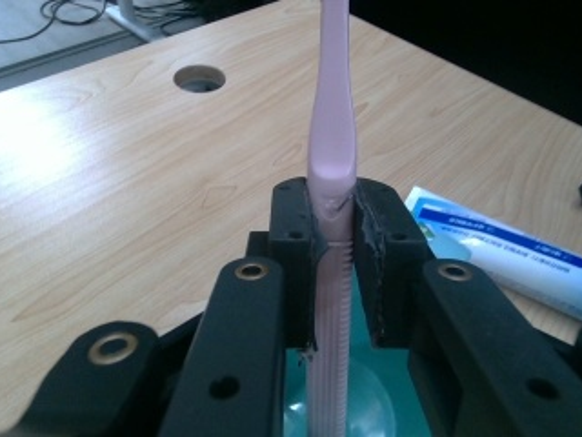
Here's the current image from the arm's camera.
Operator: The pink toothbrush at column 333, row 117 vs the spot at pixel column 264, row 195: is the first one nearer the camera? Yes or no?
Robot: Yes
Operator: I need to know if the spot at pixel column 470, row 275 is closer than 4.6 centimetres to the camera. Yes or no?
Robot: No
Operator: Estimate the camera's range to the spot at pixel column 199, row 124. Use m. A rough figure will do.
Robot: The depth is 0.34 metres.
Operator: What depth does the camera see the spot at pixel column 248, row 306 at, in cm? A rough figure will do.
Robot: That's 7 centimetres.
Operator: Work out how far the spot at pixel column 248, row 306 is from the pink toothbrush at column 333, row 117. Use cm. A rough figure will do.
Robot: 5 centimetres
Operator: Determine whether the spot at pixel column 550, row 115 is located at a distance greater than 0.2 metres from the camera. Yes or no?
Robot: Yes
